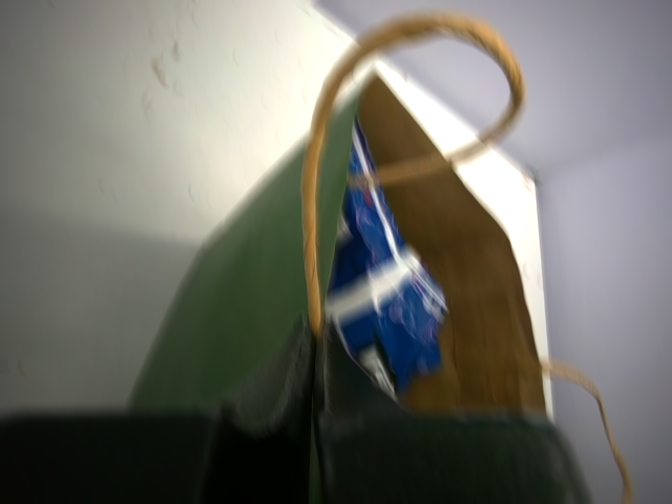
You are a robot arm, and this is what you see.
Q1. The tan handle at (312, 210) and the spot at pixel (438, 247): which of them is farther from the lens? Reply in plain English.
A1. That would be the spot at pixel (438, 247).

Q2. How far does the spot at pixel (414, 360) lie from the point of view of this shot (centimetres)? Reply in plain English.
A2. About 20.2 centimeters from the camera.

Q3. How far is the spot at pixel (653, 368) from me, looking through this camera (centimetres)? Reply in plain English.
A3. Roughly 72.3 centimeters.

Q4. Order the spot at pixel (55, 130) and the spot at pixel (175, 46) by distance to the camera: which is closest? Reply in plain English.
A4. That's the spot at pixel (55, 130).

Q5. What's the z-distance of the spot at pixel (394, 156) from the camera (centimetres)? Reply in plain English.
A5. Close to 22.4 centimeters.

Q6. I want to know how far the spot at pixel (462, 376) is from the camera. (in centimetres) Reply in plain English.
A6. 24.6 centimeters, roughly.

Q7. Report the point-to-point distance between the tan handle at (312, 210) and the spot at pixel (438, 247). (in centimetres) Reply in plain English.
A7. My estimate is 13.8 centimeters.

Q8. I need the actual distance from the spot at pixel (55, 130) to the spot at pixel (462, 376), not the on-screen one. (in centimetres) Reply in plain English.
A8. It comes to 36.8 centimeters.

